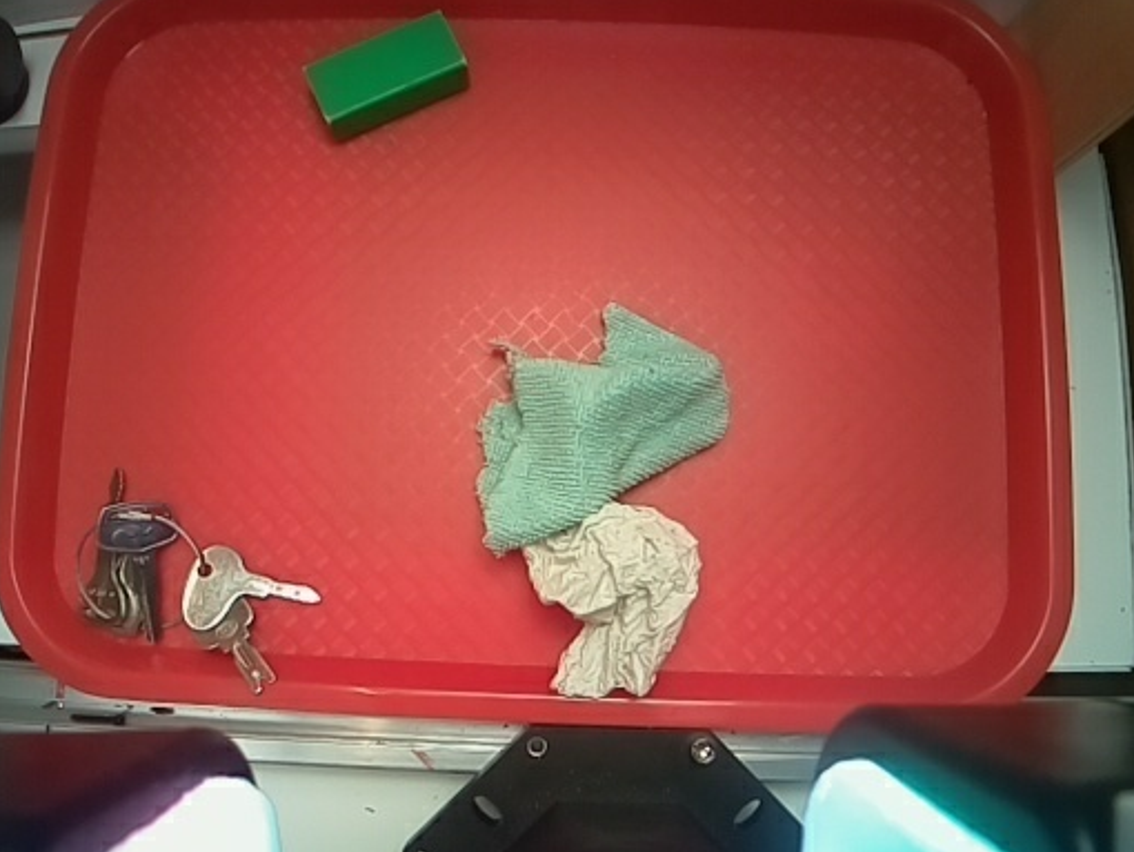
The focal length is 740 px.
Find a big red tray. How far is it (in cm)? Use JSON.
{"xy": [992, 303], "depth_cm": 30.6}
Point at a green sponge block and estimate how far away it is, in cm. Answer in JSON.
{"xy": [385, 72], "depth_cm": 30.3}
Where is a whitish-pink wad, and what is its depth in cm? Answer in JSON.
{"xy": [612, 590], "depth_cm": 27.7}
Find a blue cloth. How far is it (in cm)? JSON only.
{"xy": [603, 441], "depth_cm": 28.4}
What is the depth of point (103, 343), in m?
0.304
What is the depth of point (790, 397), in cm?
30.3
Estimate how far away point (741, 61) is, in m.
0.313
